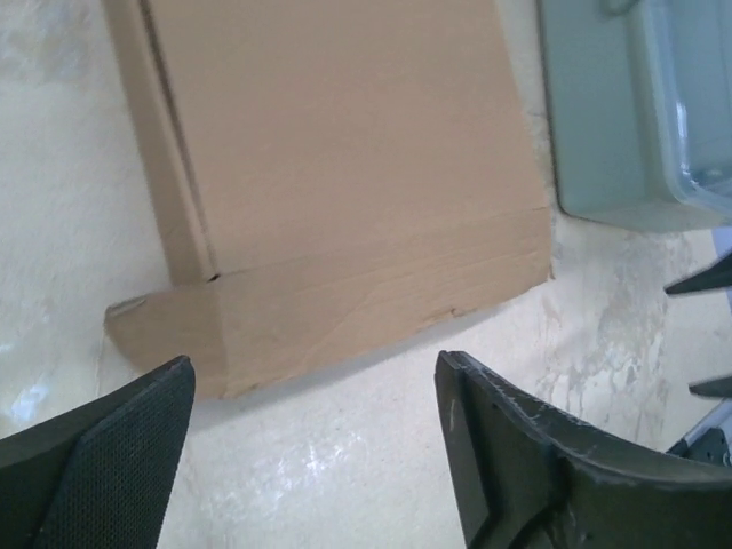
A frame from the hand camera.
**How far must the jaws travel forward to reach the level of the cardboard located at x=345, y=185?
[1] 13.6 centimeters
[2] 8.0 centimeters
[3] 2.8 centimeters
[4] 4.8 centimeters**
1

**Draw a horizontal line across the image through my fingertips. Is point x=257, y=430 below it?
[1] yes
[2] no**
1

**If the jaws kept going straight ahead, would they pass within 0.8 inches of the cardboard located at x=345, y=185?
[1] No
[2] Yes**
1

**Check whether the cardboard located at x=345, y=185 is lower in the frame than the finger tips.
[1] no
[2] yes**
1

